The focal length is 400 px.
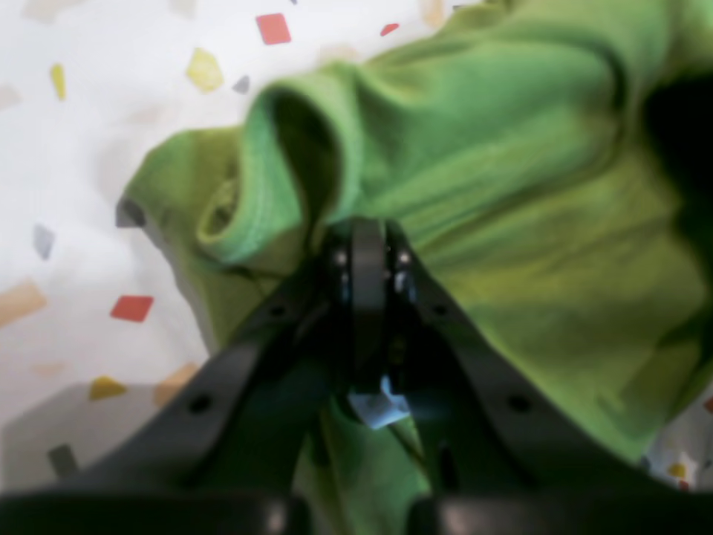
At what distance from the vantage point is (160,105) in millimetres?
110

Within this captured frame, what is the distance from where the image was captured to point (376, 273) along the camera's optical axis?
0.096 meters

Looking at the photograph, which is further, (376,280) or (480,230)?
(480,230)

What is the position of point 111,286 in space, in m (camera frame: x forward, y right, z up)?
(0.105, -0.063, -0.005)

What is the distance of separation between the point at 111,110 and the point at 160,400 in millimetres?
77

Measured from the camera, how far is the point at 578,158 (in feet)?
0.531

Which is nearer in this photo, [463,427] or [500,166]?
[463,427]

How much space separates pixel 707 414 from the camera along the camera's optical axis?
0.195 m

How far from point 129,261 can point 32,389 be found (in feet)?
0.125

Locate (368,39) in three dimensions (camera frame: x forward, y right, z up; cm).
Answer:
(13.9, 0.4, 7.9)

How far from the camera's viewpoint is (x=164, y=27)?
0.362ft

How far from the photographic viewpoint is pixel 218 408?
0.210ft

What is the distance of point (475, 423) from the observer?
0.065 m

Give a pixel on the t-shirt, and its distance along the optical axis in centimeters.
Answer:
(512,185), 14.6 centimeters

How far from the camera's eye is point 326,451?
114 millimetres

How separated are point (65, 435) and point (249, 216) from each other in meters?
0.071

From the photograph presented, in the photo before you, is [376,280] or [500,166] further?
[500,166]

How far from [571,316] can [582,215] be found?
0.042 m
